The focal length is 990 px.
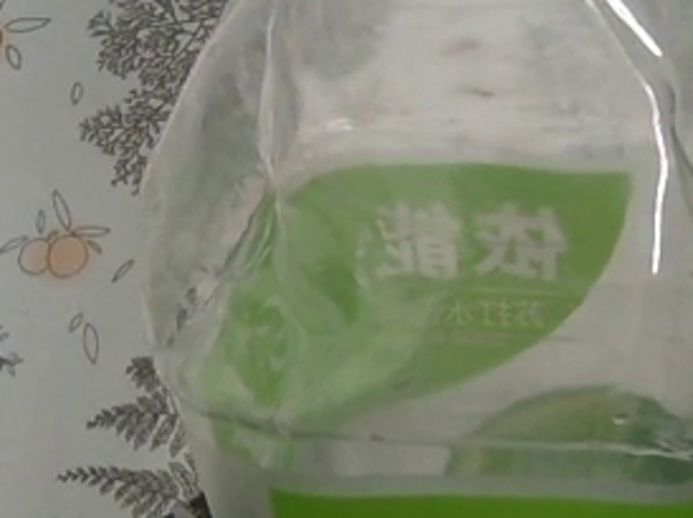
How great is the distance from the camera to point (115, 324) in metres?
0.235

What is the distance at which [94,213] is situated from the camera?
24.4 centimetres

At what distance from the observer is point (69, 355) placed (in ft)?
0.771

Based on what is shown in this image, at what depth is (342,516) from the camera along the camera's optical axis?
6.6cm

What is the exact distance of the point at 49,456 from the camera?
0.229 m

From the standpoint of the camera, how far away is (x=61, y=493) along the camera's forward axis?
0.226m

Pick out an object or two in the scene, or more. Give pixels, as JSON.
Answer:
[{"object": "soda-water bottle", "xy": [494, 226]}]

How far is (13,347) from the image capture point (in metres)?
0.238

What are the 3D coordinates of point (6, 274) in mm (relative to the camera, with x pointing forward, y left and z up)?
(244, 78, -4)

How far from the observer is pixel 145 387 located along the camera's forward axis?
0.753ft

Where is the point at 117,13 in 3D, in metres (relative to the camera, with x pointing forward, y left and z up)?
(0.258, 0.055, 0.060)
